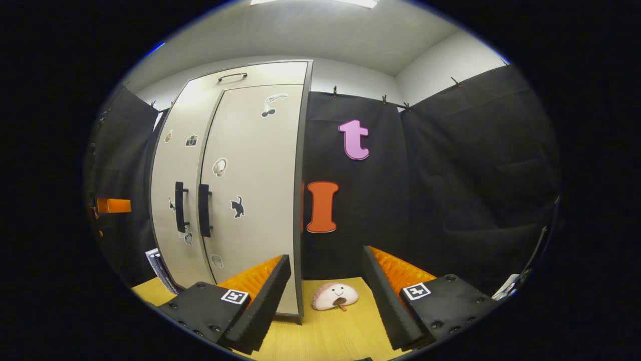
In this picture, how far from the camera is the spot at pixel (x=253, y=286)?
0.08m
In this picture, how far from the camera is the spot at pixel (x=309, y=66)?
0.44m
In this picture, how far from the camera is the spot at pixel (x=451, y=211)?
0.69m
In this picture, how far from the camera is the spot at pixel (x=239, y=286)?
0.08m
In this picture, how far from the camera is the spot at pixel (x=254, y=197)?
0.37m
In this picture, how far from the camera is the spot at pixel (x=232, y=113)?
0.38m
